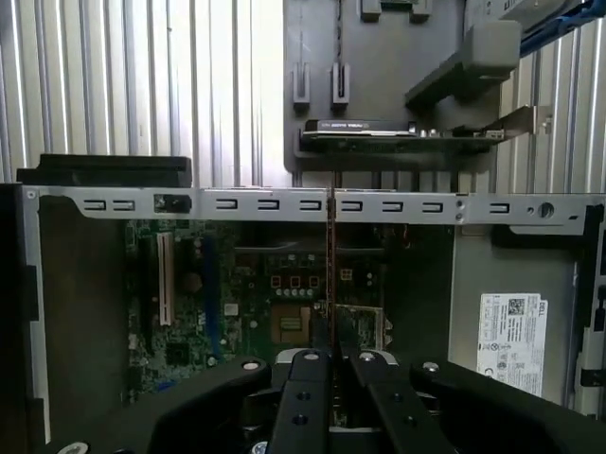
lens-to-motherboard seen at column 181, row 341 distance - 36.4 cm.
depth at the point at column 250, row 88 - 35.7 cm.
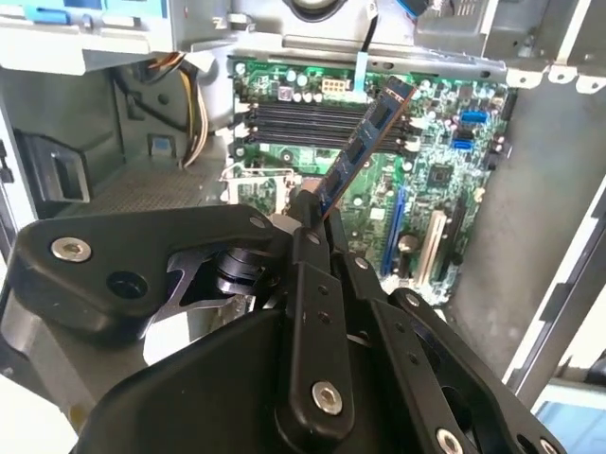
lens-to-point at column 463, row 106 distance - 32.5 cm.
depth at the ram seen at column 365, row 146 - 13.7 cm.
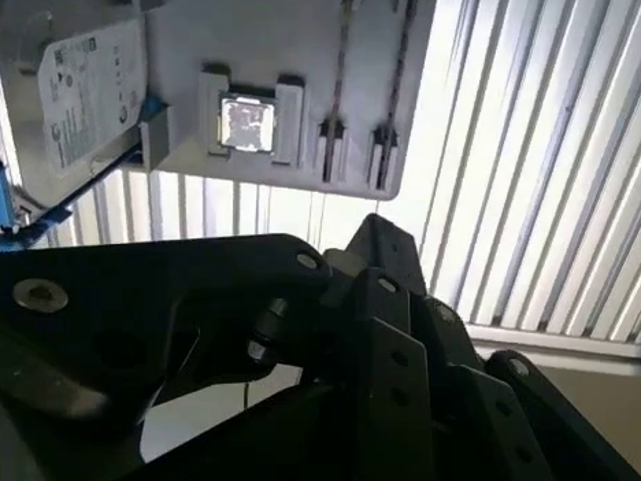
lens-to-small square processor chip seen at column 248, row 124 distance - 35.3 cm.
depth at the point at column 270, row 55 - 34.2 cm.
